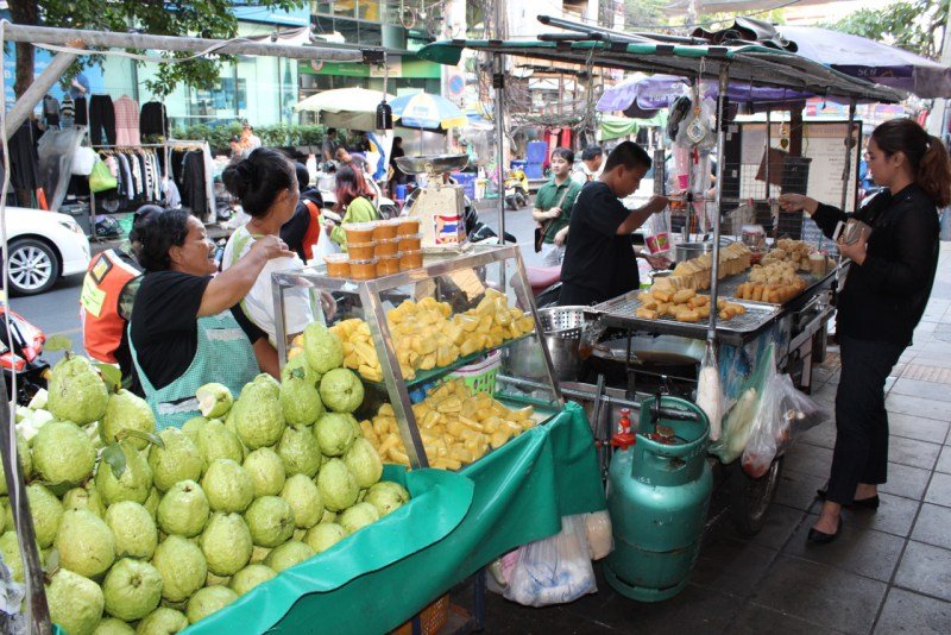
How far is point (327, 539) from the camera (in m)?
2.19
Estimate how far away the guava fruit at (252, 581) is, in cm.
199.1
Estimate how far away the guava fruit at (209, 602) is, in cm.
190.0
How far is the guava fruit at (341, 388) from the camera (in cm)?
240.6
